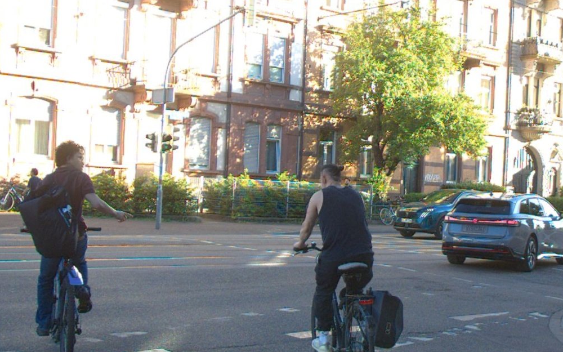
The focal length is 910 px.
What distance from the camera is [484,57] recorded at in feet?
153

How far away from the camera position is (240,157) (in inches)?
1503

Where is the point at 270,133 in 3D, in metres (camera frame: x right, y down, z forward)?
(-0.46, -1.75, 39.39)

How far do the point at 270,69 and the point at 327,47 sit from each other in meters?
3.78

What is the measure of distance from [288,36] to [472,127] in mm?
8815

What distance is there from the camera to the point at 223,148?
124 ft

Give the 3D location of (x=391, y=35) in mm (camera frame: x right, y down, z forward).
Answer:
(4839, -5904, 39826)

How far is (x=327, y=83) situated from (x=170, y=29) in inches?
332

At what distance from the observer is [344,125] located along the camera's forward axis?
4203 cm

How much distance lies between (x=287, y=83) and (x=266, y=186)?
7.18m

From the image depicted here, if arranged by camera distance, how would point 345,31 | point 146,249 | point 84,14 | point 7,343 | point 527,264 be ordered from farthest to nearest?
point 345,31 → point 84,14 → point 146,249 → point 527,264 → point 7,343

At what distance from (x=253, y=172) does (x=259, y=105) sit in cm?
270

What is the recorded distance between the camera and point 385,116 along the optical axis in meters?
38.6

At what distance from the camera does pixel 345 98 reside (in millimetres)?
39504

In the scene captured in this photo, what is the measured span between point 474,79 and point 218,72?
16.5 metres

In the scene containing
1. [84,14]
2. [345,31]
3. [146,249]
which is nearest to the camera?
[146,249]

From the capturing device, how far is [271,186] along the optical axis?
33983 millimetres

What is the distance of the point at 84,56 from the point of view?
111 ft

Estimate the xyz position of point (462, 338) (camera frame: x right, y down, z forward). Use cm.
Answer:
(200, 172, 993)

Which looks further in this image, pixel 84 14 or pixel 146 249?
pixel 84 14

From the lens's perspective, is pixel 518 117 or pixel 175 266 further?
pixel 518 117

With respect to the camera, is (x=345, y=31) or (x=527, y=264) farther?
(x=345, y=31)

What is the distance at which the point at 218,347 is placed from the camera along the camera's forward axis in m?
8.66
